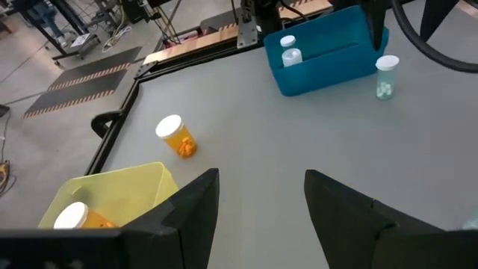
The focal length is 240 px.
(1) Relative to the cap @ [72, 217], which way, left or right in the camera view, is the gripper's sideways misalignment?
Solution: right
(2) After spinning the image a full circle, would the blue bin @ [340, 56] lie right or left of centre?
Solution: right
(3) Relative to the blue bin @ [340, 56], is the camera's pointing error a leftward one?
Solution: yes
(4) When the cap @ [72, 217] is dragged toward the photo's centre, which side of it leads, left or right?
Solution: right
